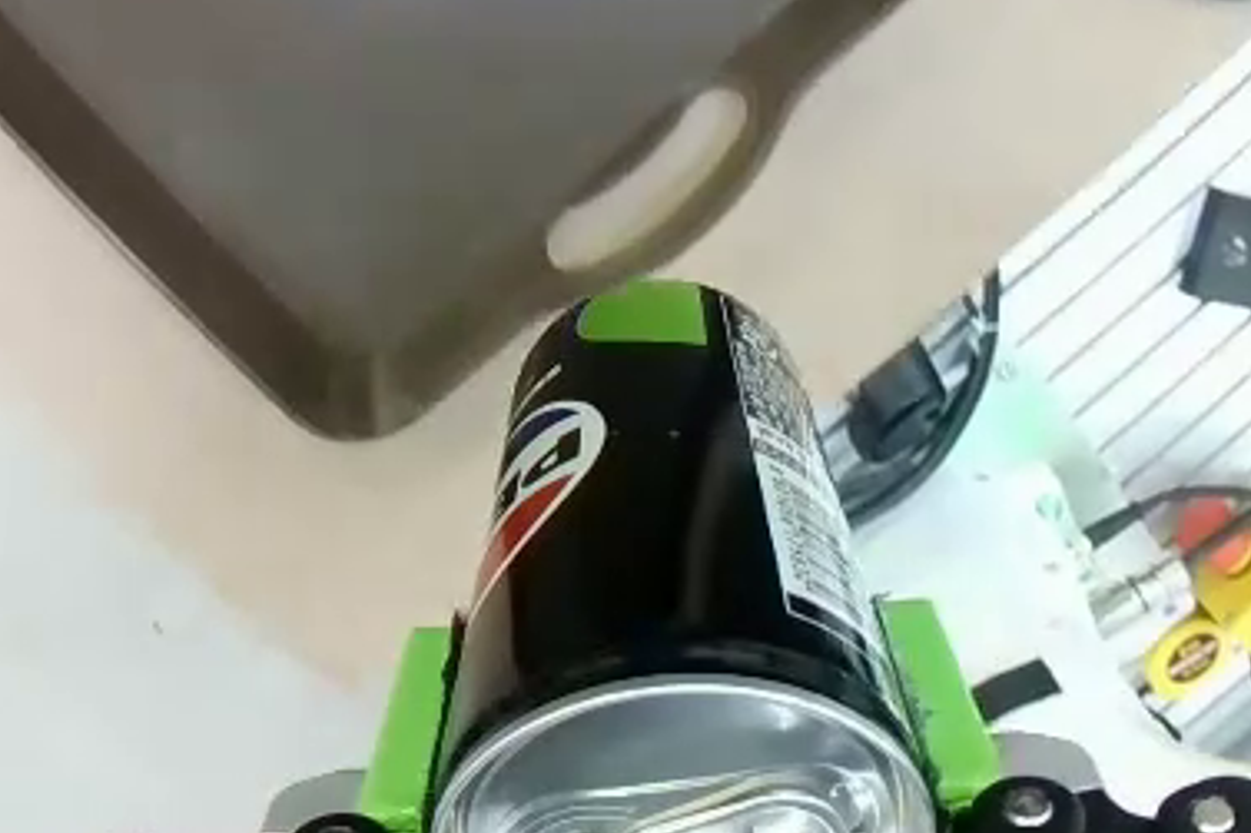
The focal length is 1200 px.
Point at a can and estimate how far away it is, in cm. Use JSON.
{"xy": [681, 824], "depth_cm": 10.6}
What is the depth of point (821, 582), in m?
0.124
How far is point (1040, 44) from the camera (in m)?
0.409
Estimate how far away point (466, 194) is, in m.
0.406
